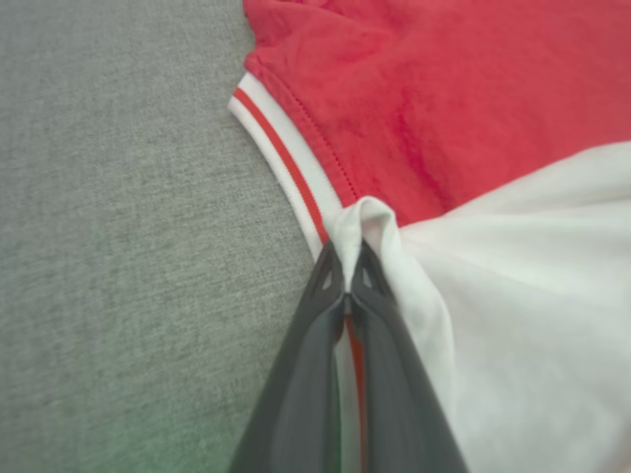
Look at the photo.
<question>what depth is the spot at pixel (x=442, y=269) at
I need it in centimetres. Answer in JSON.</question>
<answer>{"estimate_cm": 9.1}</answer>
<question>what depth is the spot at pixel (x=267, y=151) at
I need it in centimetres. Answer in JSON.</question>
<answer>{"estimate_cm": 10.7}</answer>
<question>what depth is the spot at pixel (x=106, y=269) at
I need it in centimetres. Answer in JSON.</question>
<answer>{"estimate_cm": 9.5}</answer>
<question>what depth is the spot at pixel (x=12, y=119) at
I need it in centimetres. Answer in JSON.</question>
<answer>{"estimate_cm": 12.0}</answer>
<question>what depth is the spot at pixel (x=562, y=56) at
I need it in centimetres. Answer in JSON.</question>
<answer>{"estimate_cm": 12.1}</answer>
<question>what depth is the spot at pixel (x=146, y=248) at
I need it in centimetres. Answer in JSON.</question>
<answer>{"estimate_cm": 9.7}</answer>
